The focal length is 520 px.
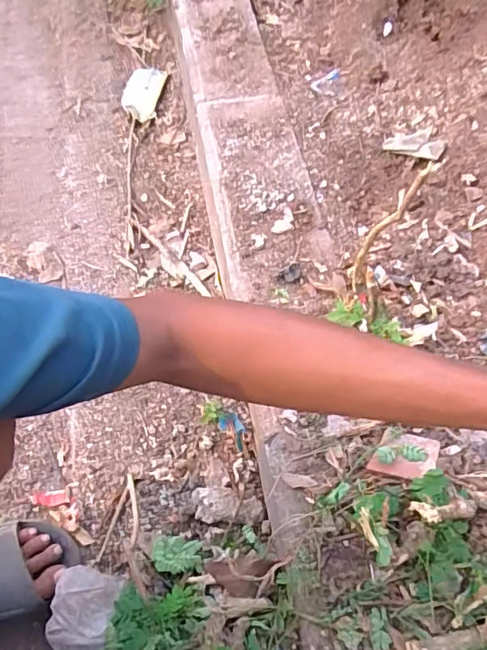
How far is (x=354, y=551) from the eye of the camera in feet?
1.699

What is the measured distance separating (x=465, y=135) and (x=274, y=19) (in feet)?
1.524

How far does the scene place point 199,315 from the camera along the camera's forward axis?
335mm

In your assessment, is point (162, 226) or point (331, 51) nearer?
point (162, 226)

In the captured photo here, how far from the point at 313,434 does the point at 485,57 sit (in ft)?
2.744

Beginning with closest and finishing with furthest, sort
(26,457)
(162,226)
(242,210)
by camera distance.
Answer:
(26,457)
(242,210)
(162,226)

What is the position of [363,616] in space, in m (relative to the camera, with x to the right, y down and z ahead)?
(0.113, 0.280, 0.477)

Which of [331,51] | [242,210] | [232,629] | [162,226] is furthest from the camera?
[331,51]

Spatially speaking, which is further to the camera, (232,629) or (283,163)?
(283,163)

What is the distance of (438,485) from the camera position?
49.9cm

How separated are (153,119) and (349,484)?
32.39 inches

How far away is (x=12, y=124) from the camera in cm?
104.9

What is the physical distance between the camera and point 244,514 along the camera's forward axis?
63.4 centimetres

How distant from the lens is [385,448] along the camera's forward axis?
1.778 ft

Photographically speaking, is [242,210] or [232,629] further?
[242,210]

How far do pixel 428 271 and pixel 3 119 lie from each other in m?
0.863

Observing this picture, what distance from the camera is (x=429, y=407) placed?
1.039 ft

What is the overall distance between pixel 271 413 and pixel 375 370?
0.310 metres

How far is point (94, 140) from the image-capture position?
1030 mm

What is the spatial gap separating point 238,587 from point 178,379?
0.317m

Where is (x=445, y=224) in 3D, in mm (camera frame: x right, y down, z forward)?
(294, -139, 792)

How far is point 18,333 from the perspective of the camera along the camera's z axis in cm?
26.5

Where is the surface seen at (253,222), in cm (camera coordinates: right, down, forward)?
(1.2, -13.8, 75.8)
